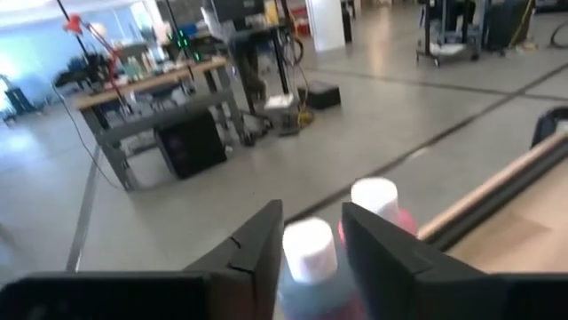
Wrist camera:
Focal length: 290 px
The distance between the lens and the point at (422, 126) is 7.8 feet.
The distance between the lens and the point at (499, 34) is 11.5 feet.
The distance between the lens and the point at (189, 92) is 9.6 feet.
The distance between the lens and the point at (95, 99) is 6.9 feet.
